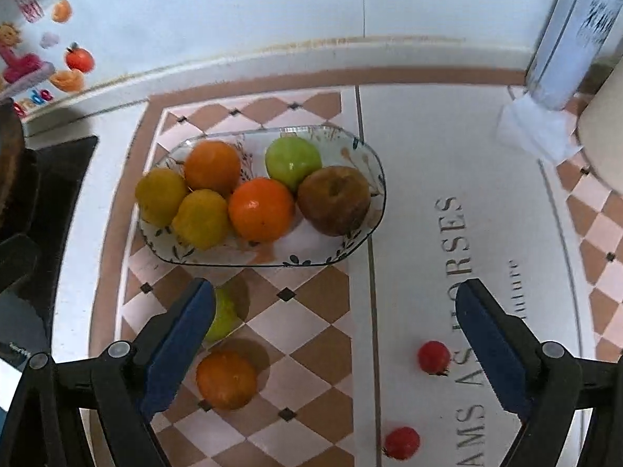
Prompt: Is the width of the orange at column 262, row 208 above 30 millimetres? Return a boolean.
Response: true

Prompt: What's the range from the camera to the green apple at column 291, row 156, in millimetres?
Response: The green apple at column 291, row 156 sits about 307 millimetres away.

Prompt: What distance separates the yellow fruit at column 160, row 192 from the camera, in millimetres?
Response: It's 290 millimetres away.

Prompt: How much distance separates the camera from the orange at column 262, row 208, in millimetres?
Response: I'd estimate 281 millimetres.

